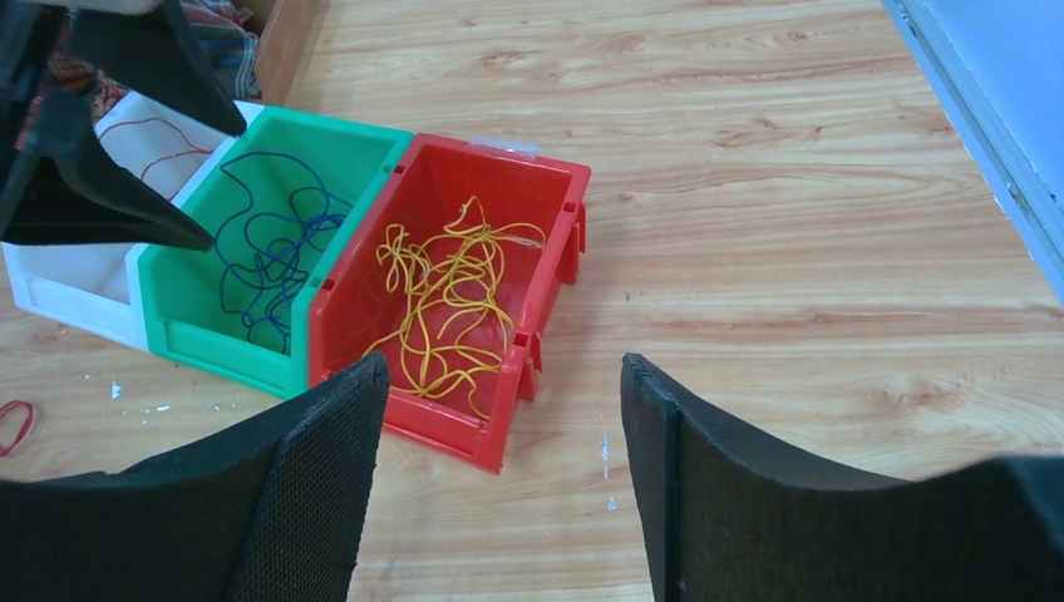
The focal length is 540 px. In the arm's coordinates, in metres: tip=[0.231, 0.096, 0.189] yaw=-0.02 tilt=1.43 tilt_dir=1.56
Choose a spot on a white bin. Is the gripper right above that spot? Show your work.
White bin: at (75, 287)
Where the gripper would land: (548, 506)
Gap right in the image ≈ -0.340 m
Gap up in the image ≈ 0.152 m
Image right, in the arm's axes = (cos(yaw), sin(yaw)) = (cos(-0.02), sin(-0.02)) = (1.000, -0.020)
Image up, in the arm's axes = (-sin(yaw), cos(yaw)) = (0.020, 1.000)
Move = gap right * image right + gap up * image up = -0.340 * (1.000, -0.020) + 0.152 * (0.020, 1.000) = (-0.337, 0.159) m
New position = tip + move = (0.231, 0.096) + (-0.337, 0.159) = (-0.106, 0.255) m
Distance to move = sqrt((-0.337)^2 + 0.159^2) = 0.373 m
Lined up (within 0.02 m)? 0.373 >= 0.02, so no
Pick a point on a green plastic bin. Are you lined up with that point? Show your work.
Green plastic bin: at (190, 276)
Where the gripper would land: (548, 506)
Gap right in the image ≈ -0.223 m
Gap up in the image ≈ 0.133 m
Image right, in the arm's axes = (cos(yaw), sin(yaw)) = (cos(-0.02), sin(-0.02)) = (1.000, -0.020)
Image up, in the arm's axes = (-sin(yaw), cos(yaw)) = (0.020, 1.000)
Move = gap right * image right + gap up * image up = -0.223 * (1.000, -0.020) + 0.133 * (0.020, 1.000) = (-0.220, 0.137) m
New position = tip + move = (0.231, 0.096) + (-0.220, 0.137) = (0.011, 0.233) m
Distance to move = sqrt((-0.220)^2 + 0.137^2) = 0.259 m
Lined up (within 0.02 m)? 0.259 >= 0.02, so no
